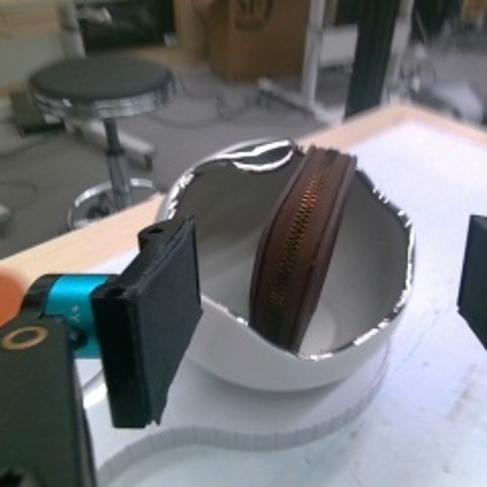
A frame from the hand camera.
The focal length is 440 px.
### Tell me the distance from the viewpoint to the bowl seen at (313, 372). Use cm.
Around 19.2 cm.

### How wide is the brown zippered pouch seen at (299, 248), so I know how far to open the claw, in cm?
The brown zippered pouch seen at (299, 248): about 3.0 cm.

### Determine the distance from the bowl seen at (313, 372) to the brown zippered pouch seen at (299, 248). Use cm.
Roughly 5.6 cm.

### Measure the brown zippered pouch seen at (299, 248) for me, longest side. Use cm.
Estimated 9.5 cm.

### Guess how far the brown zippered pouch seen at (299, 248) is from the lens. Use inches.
It's about 7.1 in away.

